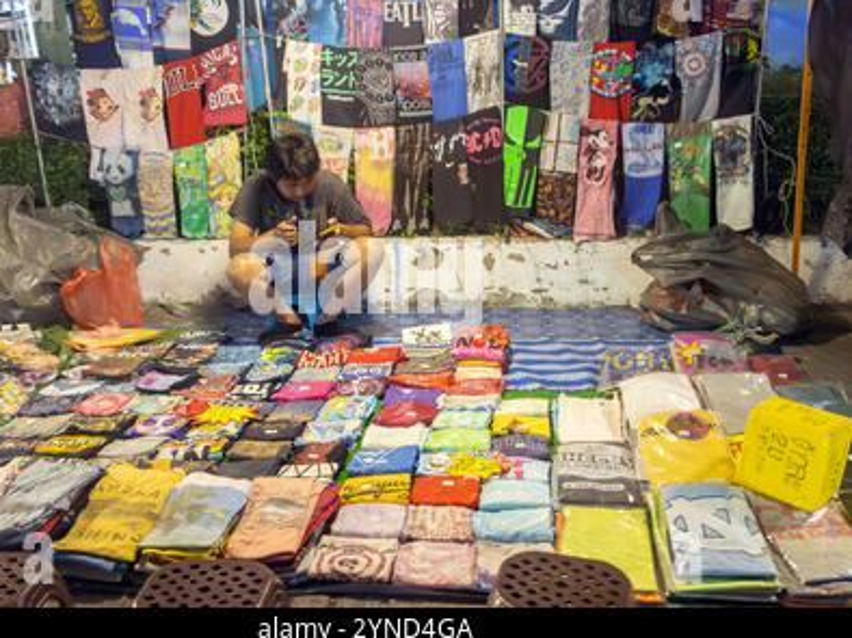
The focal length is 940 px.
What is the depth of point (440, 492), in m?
3.84
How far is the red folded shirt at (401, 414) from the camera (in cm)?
454.3
